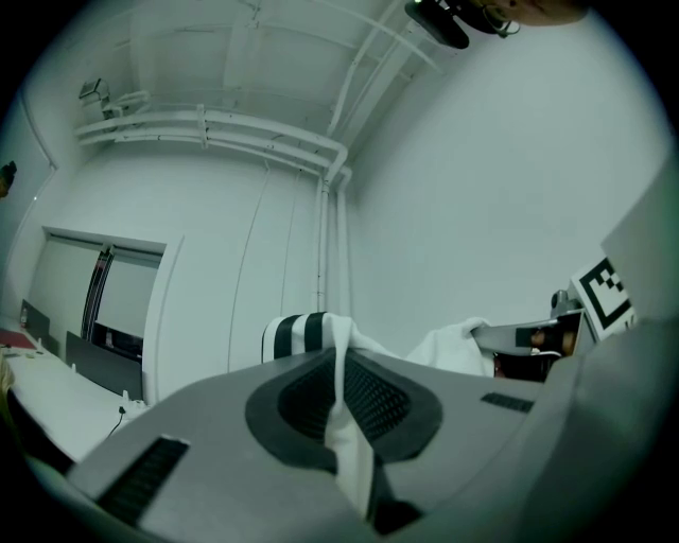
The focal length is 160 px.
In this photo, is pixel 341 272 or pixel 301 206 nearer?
pixel 341 272

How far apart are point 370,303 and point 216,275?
1.148 m

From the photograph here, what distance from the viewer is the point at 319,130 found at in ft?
5.433

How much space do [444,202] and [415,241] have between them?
296 millimetres

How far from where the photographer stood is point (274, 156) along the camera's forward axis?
4.132 ft

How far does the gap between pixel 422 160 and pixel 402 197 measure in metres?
0.311

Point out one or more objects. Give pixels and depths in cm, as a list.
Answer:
- striped sleeve (297, 334): 9.9 cm

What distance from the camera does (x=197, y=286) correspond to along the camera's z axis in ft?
2.632

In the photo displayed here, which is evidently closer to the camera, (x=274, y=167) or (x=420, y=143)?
(x=420, y=143)

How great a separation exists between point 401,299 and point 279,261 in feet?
2.902

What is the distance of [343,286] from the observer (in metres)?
1.190

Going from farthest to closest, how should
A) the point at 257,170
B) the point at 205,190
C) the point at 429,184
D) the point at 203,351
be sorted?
the point at 257,170 → the point at 205,190 → the point at 429,184 → the point at 203,351

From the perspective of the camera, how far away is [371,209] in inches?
57.31

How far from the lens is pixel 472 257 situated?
631mm

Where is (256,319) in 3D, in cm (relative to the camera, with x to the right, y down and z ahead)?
(-52.5, 31.4, 90.8)

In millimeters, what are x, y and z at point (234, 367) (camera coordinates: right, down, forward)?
(-617, 575, 752)

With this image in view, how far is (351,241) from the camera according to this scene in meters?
1.474

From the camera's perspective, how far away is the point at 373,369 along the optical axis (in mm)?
67
